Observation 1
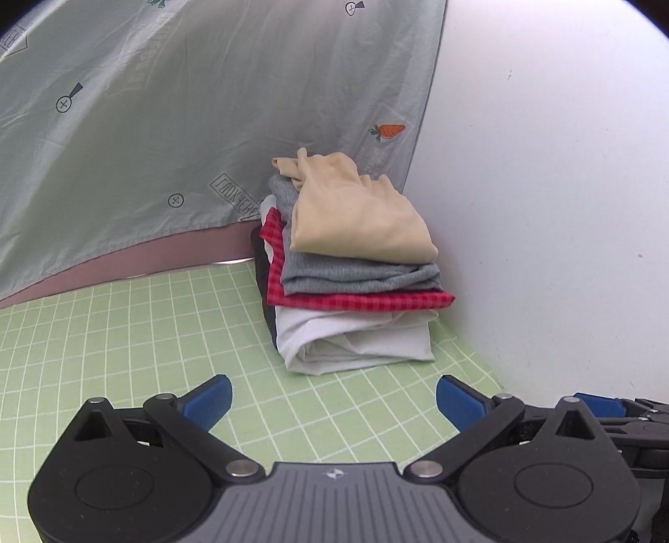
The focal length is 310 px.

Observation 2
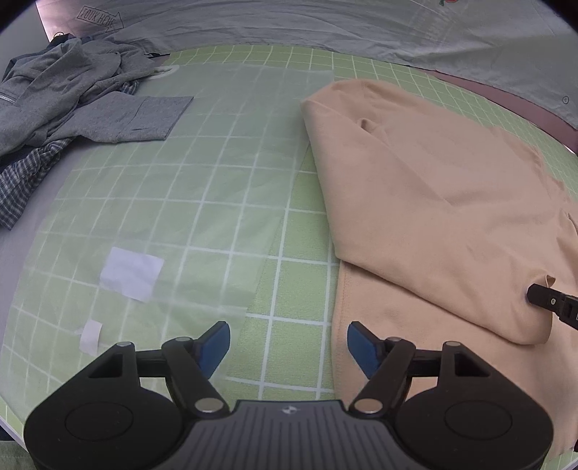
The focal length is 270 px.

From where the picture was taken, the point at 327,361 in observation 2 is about 17.5 centimeters away.
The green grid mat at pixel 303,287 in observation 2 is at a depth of 19.8 centimeters.
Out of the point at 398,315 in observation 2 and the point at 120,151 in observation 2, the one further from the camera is the point at 120,151 in observation 2.
